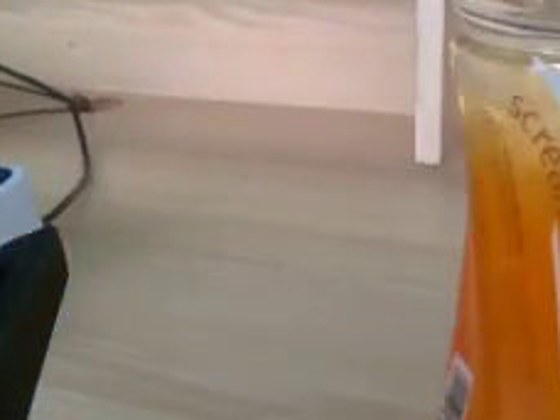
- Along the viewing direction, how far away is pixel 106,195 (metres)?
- Roughly 0.536 metres from the viewpoint.
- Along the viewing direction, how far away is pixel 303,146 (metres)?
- Roughly 0.589 metres from the viewpoint.
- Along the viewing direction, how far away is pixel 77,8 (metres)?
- Roughly 0.747 metres from the viewpoint.
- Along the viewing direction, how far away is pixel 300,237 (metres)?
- Roughly 0.453 metres from the viewpoint.
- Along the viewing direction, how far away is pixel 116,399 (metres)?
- Roughly 0.330 metres from the viewpoint.
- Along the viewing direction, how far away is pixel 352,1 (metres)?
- Roughly 0.622 metres from the viewpoint.
